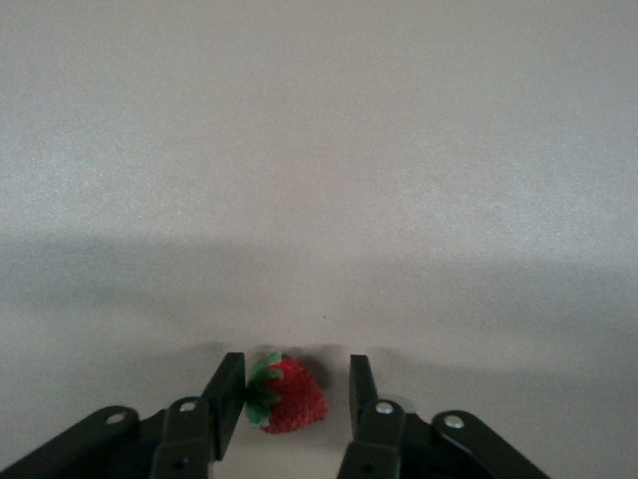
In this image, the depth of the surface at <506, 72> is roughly 6.8 inches.
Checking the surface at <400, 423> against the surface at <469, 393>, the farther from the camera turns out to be the surface at <469, 393>.
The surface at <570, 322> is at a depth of 6.9 inches.
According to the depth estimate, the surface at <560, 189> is 6.8 inches from the camera.
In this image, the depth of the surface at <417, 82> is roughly 6.8 inches.
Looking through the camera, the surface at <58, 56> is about 6.7 inches away.
